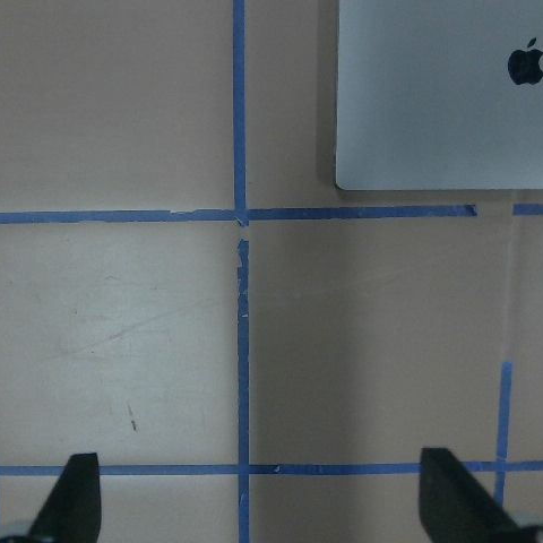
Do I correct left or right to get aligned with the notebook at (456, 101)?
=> Right, no doubt.
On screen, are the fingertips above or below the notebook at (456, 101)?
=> In the picture, the fingertips are below the notebook at (456, 101).
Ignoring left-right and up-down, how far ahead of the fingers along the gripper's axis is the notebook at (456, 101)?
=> About 0.294 m.
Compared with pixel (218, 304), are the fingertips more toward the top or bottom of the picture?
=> The fingertips are closer to the bottom edge than pixel (218, 304).
